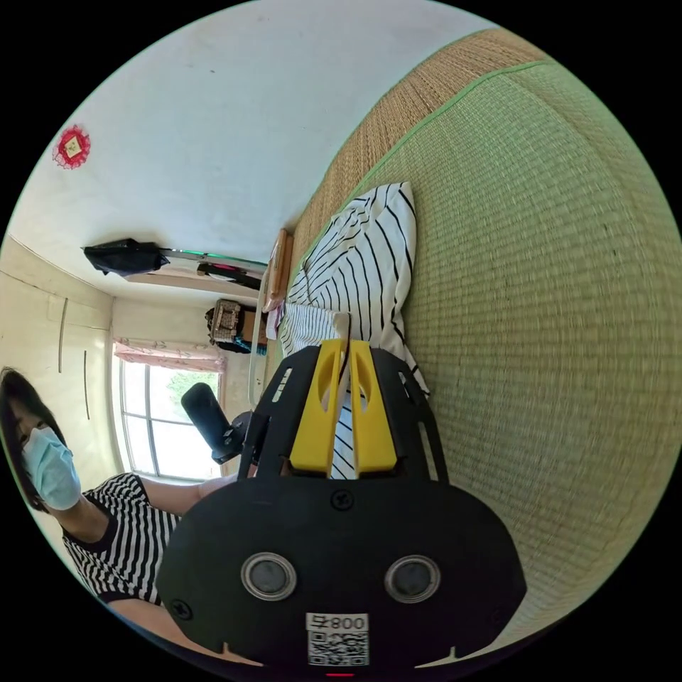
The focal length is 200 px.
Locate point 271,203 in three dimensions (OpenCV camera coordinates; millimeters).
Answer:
(-290, -571, 651)

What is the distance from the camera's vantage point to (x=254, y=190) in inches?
22.25

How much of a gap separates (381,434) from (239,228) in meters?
1.10

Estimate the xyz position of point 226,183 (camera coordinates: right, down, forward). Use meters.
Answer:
(-0.424, -0.592, 0.508)

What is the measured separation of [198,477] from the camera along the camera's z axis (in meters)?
2.81

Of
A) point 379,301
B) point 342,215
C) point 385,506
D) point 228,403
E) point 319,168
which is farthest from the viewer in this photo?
point 228,403

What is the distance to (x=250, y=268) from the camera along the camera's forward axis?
1217mm

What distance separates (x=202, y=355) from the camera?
2.59 meters

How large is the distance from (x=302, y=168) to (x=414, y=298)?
63.5 centimetres

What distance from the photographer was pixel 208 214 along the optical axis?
67.3 cm

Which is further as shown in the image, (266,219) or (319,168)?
(266,219)

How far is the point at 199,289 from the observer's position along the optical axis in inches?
71.43

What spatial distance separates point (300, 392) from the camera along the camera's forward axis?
0.08m

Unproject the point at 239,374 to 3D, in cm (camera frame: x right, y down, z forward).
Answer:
(-164.9, 43.3, 291.6)

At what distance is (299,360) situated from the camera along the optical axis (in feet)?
0.32

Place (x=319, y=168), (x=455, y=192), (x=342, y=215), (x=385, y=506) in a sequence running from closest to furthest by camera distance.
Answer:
(x=385, y=506) → (x=455, y=192) → (x=342, y=215) → (x=319, y=168)

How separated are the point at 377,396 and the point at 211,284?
2386 mm

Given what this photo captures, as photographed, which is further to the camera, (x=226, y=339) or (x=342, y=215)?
(x=226, y=339)

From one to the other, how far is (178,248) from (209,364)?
7.110ft

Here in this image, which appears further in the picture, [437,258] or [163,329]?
[163,329]

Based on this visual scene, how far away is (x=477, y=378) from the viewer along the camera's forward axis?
0.12m

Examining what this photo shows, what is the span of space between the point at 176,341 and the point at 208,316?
2.863ft

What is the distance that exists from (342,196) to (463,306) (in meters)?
0.39
